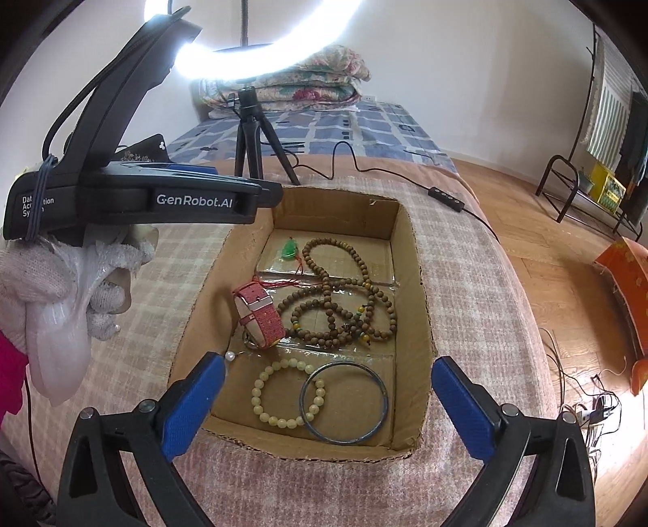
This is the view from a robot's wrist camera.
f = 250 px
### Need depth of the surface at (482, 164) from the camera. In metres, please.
1.415 m

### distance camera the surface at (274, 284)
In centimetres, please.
26.6 cm

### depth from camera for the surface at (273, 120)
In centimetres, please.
80.4 cm

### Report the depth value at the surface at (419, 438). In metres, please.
0.118 m

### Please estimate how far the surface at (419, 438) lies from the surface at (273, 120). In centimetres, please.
102.4 cm

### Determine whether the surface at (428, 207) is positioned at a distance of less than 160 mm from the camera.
No

